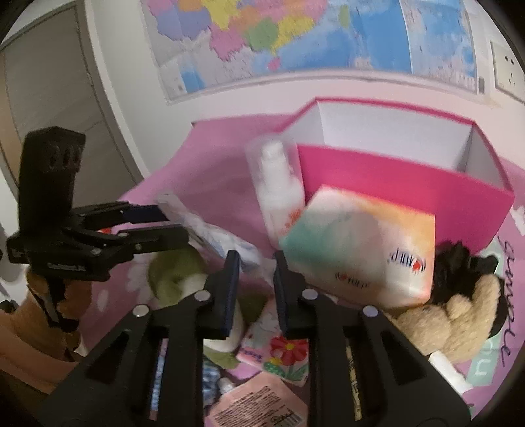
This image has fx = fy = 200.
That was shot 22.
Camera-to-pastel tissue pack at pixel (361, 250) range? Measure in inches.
5.0 in
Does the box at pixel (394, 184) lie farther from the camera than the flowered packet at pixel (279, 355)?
yes
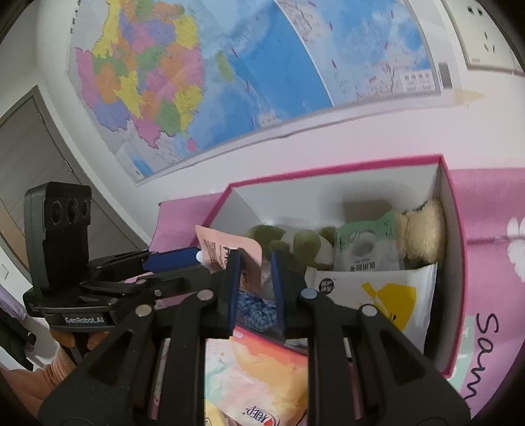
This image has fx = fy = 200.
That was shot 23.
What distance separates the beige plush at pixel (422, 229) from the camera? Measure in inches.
5.3 in
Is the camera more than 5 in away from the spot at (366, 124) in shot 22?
yes
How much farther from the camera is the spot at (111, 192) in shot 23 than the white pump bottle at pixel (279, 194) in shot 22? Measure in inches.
38.9 in
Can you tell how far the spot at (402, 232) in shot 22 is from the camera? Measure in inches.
5.0 in
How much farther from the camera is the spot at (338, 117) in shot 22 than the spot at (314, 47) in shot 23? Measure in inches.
5.7 in
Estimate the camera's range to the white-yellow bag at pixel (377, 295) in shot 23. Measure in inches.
5.0 in
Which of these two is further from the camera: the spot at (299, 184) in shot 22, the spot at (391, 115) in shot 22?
the spot at (391, 115) in shot 22
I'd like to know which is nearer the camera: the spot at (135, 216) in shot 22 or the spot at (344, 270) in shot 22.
the spot at (344, 270) in shot 22
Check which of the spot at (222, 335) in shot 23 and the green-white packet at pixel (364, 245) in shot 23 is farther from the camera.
the green-white packet at pixel (364, 245) in shot 23
